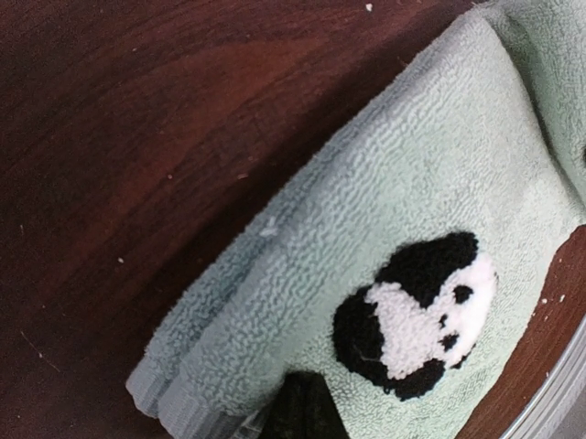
How far away from the viewer does point <361, 382> sit? Answer in a sentence.
The z-distance from the camera to point <361, 382> is 8.8 centimeters.

From this vantage point, how far off is point <90, 150>? Answer in a sentence.
Point <90, 150> has a depth from the camera of 7.0 centimeters.

distance from camera to point <518, 164>? Answer in a sentence.
The camera sees point <518, 164> at a depth of 10.1 centimeters.

How far back from the lens is point <180, 148>? Answer in a sentence.
The camera sees point <180, 148> at a depth of 7.8 centimeters.

Measure the straight-line distance from point <90, 150> to point <447, 183>. Answer in a sentence.
The actual distance between point <90, 150> and point <447, 183> is close to 10.5 centimeters.

does point <103, 117> sit further than 4 centimeters away from the lens
(Y/N)
Y

How far does the camera sit from point <287, 183>? Answer in a sentence.
Looking through the camera, point <287, 183> is about 8.2 centimeters away.

